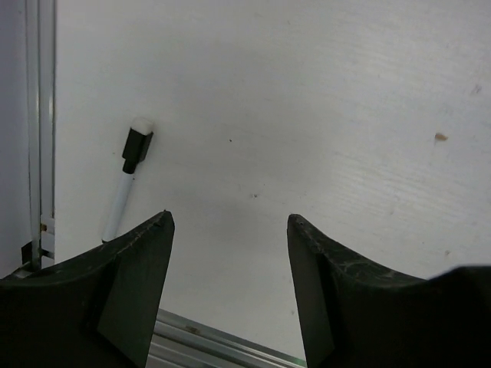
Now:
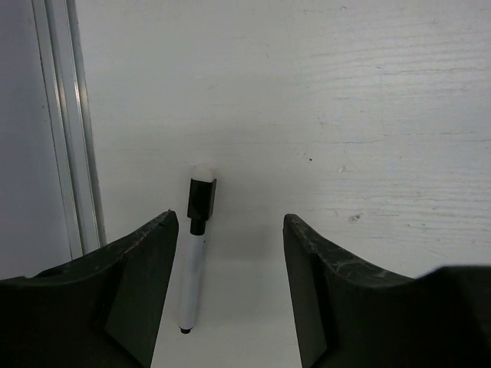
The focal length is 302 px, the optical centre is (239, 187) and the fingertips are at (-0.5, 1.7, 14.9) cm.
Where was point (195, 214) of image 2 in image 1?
[129, 157]
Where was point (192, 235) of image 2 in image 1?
[124, 173]
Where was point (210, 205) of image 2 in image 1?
[143, 152]
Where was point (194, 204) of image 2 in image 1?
[129, 149]
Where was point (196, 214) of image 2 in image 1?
[130, 157]
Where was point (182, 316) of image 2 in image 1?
[105, 232]
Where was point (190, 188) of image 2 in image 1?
[129, 134]
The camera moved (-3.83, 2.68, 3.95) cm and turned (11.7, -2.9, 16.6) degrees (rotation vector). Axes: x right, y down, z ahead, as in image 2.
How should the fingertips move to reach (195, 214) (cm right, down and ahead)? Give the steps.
Match in image 1: (129, 157)
Lens distortion: small
Without the rotation = (129, 157) rotated by (-11.7, 2.9, -16.6) degrees = (150, 248)
Parallax in x = 150 − 195 = -45 px
Pixels from centre = 150 − 239 = -89 px
Depth = (focal length × move right − pixels from centre × move ahead) ÷ parallax = (302 × (-3.83) − (-89) × 3.95) ÷ (-45) = (-1156.66 − (-351.55)) ÷ (-45) = -805.11 ÷ (-45) = 17.9 cm
Right of the camera = (x − centre x) × depth ÷ focal length = (195 − 239) × 17.9 ÷ 302 = -2.6 cm
Down from the camera = (y − centre y) × depth ÷ focal length = (214 − 187) × 17.9 ÷ 302 = 1.6 cm
From the fingertips = (right, down, depth) − fingertips = (-2.6, 1.6, 17.9) − (-0.5, 1.7, 14.9) = (-2.1, -0.1, 3.0) cm
Is that point where the fingertips would close? no
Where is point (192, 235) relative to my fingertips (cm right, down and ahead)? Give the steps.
Match in image 1: (124, 173)
Lens distortion: small
Without the rotation = (124, 173) rotated by (-11.7, 2.9, -16.6) degrees = (148, 266)
Parallax in x = 148 − 192 = -44 px
Pixels from centre = 148 − 239 = -91 px
Depth = (focal length × move right − pixels from centre × move ahead) ÷ parallax = (302 × (-3.83) − (-91) × 3.95) ÷ (-44) = (-1156.66 − (-359.45)) ÷ (-44) = -797.21 ÷ (-44) = 18.1 cm
Right of the camera = (x − centre x) × depth ÷ focal length = (192 − 239) × 18.1 ÷ 302 = -2.8 cm
Down from the camera = (y − centre y) × depth ÷ focal length = (235 − 187) × 18.1 ÷ 302 = 2.9 cm
From the fingertips = (right, down, depth) − fingertips = (-2.8, 2.9, 18.1) − (-0.5, 1.7, 14.9) = (-2.3, 1.2, 3.2) cm
Is that point where the fingertips would close? no
